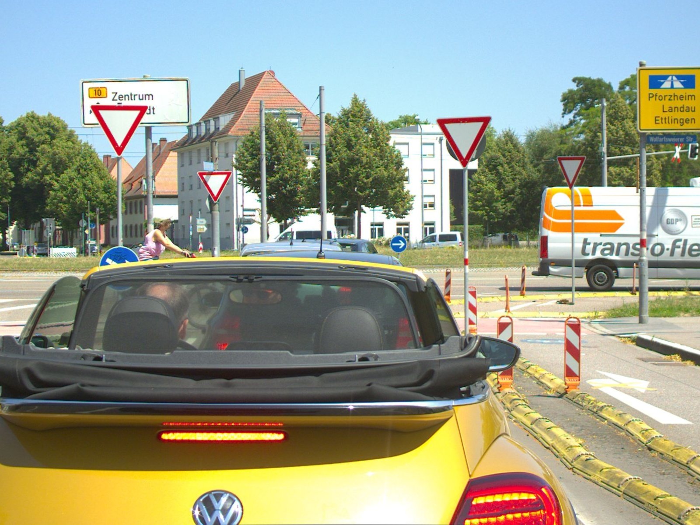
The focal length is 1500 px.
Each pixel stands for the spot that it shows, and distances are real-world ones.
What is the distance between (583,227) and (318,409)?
34.9 metres

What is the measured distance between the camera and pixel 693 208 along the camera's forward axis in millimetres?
37657

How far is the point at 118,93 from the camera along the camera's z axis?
25326mm

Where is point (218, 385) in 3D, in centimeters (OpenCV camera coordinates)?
(-34, 31, 386)

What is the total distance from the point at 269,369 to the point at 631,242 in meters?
34.0

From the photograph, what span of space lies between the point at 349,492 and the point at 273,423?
31 cm

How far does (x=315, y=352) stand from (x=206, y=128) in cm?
2135

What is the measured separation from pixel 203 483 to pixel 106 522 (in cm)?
23

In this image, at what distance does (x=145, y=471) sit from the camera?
3.45m

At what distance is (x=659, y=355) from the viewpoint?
2001cm

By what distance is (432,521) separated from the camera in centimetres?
341

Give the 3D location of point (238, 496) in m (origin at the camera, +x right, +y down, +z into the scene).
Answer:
(-0.25, 0.53, 3.38)

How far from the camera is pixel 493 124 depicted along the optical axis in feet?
70.3

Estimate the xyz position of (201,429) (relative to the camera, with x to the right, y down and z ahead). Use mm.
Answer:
(-348, 387, 3500)

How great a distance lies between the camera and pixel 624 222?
3789 cm

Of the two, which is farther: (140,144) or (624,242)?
(624,242)

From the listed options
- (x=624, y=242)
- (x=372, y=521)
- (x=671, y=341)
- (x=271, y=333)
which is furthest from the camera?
(x=624, y=242)

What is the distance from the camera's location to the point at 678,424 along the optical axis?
494 inches

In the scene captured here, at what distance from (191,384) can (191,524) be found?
1.83ft

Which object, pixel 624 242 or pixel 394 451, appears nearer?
pixel 394 451

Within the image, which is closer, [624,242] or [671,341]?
[671,341]

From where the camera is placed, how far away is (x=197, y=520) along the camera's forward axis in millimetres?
3314

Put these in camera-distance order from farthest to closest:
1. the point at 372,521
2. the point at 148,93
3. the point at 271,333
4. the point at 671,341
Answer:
1. the point at 148,93
2. the point at 671,341
3. the point at 271,333
4. the point at 372,521
